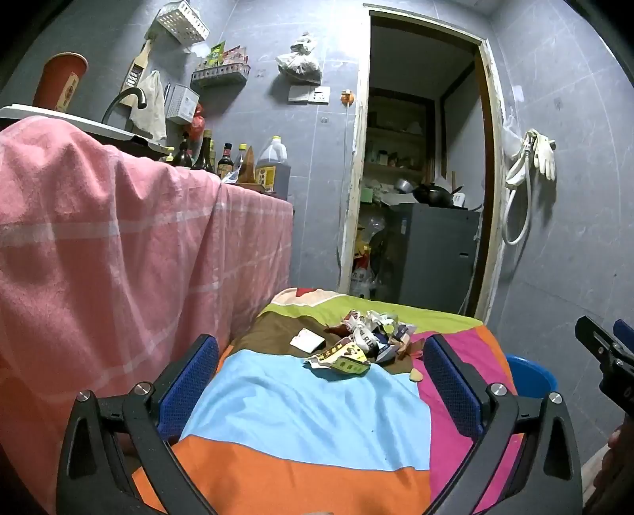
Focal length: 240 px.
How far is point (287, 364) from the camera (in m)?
0.301
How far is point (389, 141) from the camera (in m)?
2.025
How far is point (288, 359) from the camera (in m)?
0.311
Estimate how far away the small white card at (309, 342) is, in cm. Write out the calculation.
Actual size: about 3.5 cm
Endpoints: (296, 335), (317, 346)
Apparent size = sqrt((317 - 296)^2 + (346 - 335)^2) = 24 px
Depth = focal length * actual size / apparent size = 240 * 3.5 / 24 = 35.0 cm
